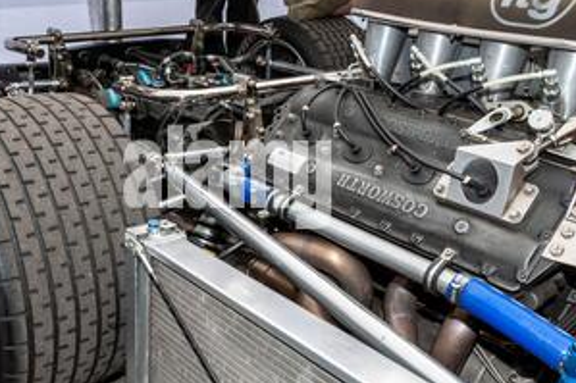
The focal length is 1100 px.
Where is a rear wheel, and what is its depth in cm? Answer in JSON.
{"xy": [18, 245], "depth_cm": 163.2}
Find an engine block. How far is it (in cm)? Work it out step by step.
Location: (415, 191)
Endpoints: (284, 110), (553, 264)
Span in the image = sqrt((553 - 284)**2 + (264 - 110)**2) = 310 px
Real span ~ 48.2 cm
Distance from the camera = focal length * real span / span in the image = 1100 * 48.2 / 310 = 171.0 cm
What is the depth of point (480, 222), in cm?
160.0
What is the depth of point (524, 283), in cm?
153.2
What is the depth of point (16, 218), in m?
1.642
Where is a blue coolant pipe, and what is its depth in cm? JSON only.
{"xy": [546, 339], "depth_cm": 140.5}
